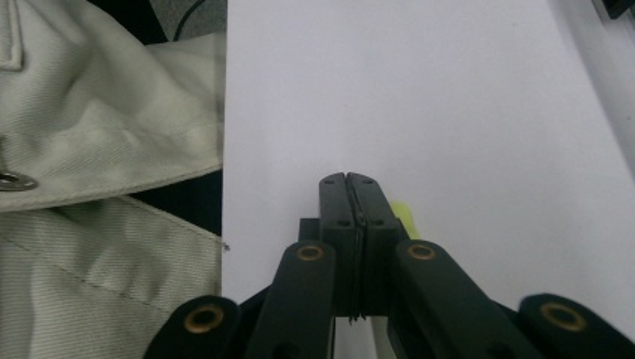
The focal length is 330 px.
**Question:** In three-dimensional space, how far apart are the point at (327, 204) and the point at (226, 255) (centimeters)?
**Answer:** 5.1 centimeters

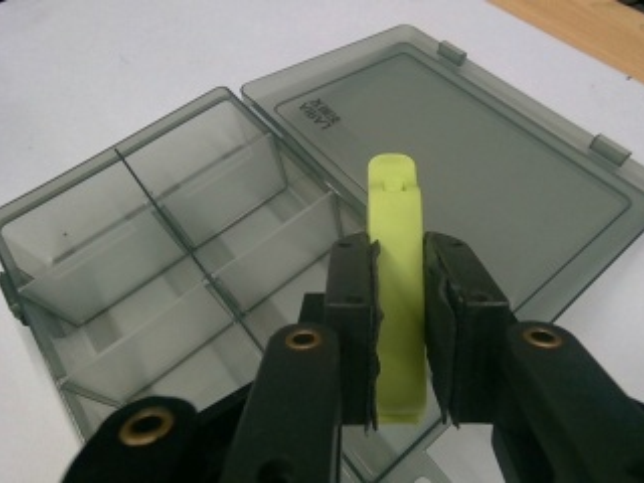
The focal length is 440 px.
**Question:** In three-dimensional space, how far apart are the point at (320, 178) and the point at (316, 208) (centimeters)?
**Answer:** 1.6 centimeters

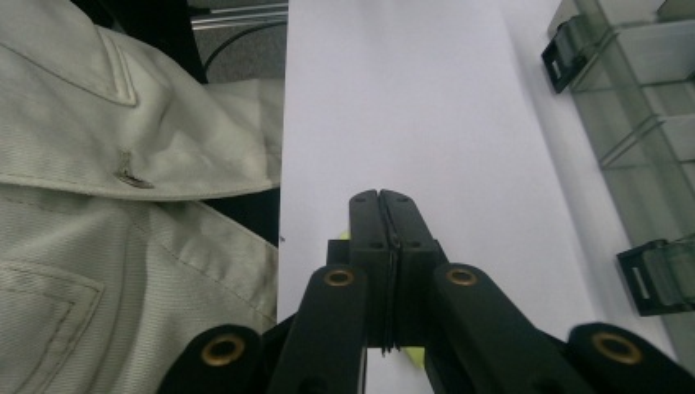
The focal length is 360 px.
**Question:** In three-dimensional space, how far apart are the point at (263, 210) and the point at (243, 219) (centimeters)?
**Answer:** 1.4 centimeters

